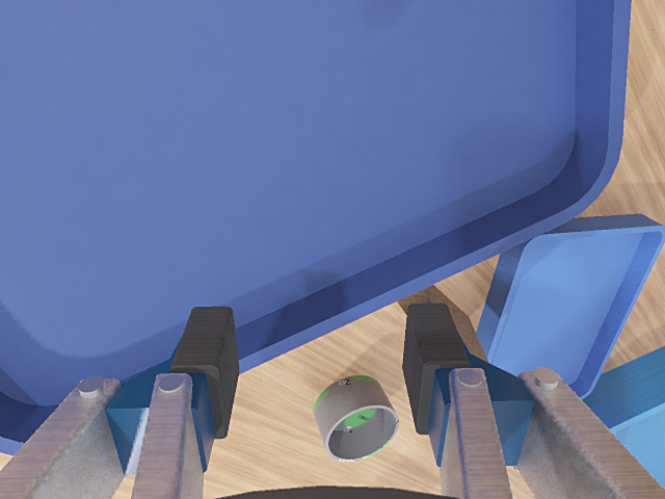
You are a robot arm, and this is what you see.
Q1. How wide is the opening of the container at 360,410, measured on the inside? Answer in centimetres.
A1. around 3.3 cm

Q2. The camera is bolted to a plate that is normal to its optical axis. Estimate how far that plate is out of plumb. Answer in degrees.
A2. around 54°

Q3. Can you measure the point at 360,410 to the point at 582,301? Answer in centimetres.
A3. around 13.1 cm

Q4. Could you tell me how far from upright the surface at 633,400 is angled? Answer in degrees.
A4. around 0°

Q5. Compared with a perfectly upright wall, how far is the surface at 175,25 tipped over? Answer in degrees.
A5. around 90°

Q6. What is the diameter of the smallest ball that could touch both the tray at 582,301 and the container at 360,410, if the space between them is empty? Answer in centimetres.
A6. around 4.6 cm

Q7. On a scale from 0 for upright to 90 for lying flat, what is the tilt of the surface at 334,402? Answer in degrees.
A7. around 1°

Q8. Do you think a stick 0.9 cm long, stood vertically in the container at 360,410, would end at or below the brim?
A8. yes

